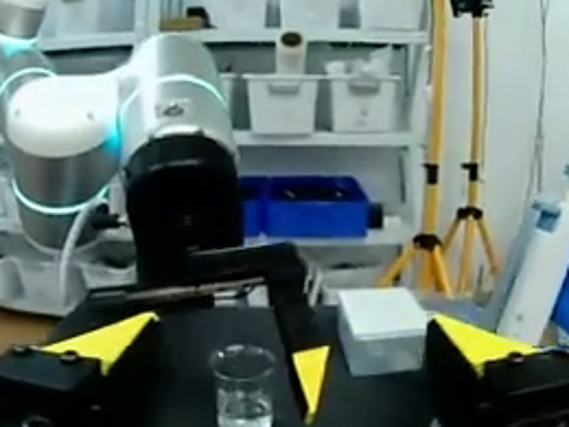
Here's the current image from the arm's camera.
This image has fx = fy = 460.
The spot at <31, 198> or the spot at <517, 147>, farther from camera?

the spot at <517, 147>

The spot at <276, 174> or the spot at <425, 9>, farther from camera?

the spot at <276, 174>

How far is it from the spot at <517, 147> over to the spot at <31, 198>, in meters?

around 2.50 meters

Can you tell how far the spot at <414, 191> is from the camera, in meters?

around 2.26 meters

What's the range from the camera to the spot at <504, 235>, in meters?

around 2.45 meters

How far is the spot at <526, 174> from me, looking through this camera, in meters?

around 2.36 meters

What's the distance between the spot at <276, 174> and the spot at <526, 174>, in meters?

around 1.41 meters

